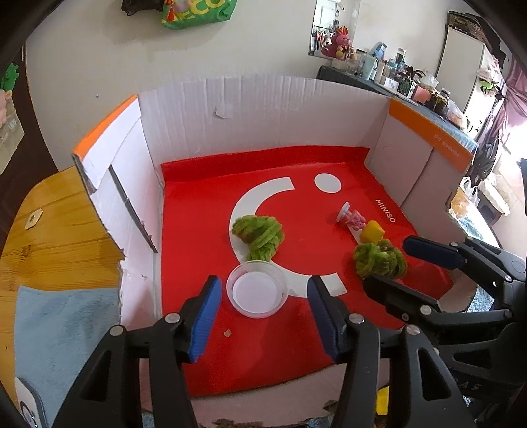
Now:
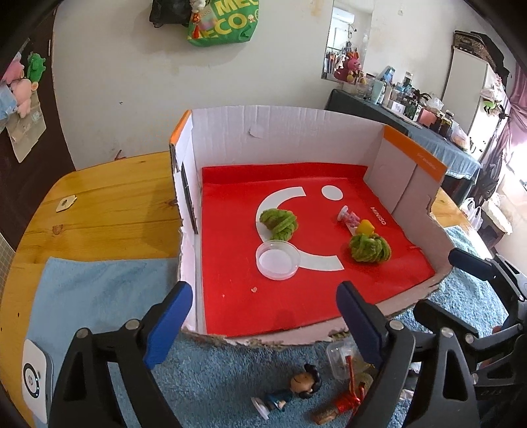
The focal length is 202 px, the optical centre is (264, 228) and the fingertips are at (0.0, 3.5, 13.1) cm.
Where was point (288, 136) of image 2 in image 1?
[266, 112]
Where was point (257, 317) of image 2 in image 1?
[232, 372]
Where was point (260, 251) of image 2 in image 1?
[234, 276]
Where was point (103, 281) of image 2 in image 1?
[65, 316]
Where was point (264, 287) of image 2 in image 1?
[240, 329]
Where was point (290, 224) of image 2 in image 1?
[272, 236]
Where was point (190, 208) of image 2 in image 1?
[140, 225]
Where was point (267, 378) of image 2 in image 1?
out of view
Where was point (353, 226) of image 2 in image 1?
[358, 229]
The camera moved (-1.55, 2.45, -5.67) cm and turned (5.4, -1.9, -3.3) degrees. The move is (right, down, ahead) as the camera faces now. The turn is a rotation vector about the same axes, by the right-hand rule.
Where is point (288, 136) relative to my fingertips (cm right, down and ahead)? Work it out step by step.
Same point in image 1: (266, 112)
Lens distortion: large, but it mostly cancels out here
Without the rotation = (266, 112) rotated by (-5.4, 1.9, 3.3) degrees = (278, 136)
Parallax in x = 278 - 288 = -10 px
Pixels from centre = 278 - 264 = 14 px
Depth = (focal length × move right - pixels from centre × move ahead) / parallax = (202 × (-1.55) - 14 × (-5.67)) / (-10) = (-313.1 - (-79.38)) / (-10) = -233.72 / (-10) = 23.4 cm
Right of the camera ≈ 3.0 cm
Down from the camera ≈ -11.6 cm
From the fingertips = (right, down, depth) - fingertips = (3.0, -11.6, 23.4) - (0.0, 3.5, 13.1) = (3.0, -15.1, 10.3) cm
Would the fingertips close on that exact spot? no
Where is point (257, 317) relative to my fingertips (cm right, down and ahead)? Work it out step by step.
Same point in image 1: (232, 372)
Lens distortion: too large to triangulate
Depth ≈ 15.0 cm
Right of the camera ≈ -0.6 cm
Down from the camera ≈ 7.1 cm
From the fingertips = (right, down, depth) - fingertips = (-0.6, 7.1, 15.0) - (0.0, 3.5, 13.1) = (-0.6, 3.6, 1.9) cm
Would the fingertips close on that exact spot? no
